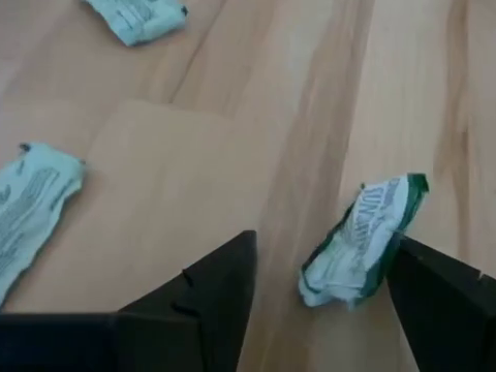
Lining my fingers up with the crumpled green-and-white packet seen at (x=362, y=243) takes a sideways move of 11 millimeters to the right.
